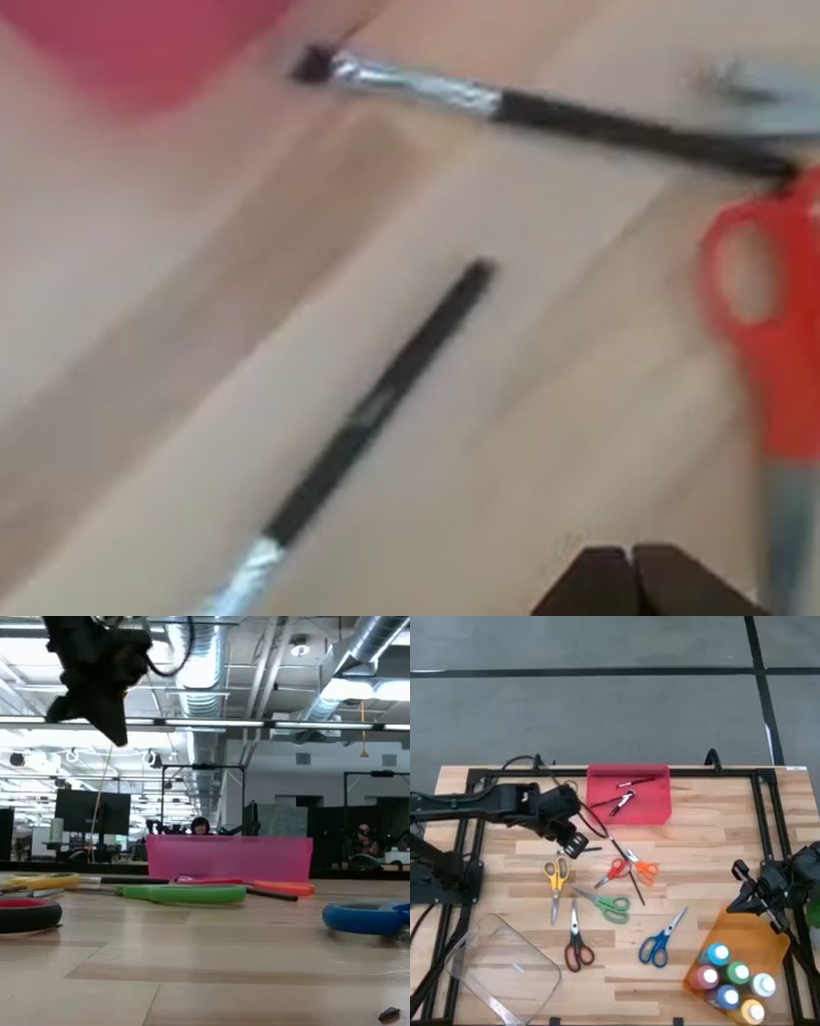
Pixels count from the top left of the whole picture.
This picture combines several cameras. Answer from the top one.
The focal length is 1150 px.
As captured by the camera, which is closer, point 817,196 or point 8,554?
point 8,554

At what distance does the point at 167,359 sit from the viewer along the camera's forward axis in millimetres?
274

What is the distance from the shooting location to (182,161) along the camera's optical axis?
0.283m

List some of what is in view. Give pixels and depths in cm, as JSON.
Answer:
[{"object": "longer brush", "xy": [748, 158], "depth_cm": 29.5}, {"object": "loose brush", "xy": [312, 489], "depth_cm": 27.1}]

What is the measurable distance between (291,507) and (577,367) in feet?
0.255

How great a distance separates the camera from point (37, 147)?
0.919 ft

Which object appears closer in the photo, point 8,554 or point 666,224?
point 8,554

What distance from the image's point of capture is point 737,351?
287 mm

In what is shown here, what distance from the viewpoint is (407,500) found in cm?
27.4

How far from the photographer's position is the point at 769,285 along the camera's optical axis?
0.291 meters

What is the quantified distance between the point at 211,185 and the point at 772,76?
0.485 ft

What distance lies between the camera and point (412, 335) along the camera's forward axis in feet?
0.921

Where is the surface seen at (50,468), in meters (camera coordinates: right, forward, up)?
(-0.080, 0.268, -0.037)

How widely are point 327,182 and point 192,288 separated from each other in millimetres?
41

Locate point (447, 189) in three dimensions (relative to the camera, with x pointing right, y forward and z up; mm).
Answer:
(10, 288, 29)

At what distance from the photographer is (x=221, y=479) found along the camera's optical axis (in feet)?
0.888

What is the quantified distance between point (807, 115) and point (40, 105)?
19.2cm
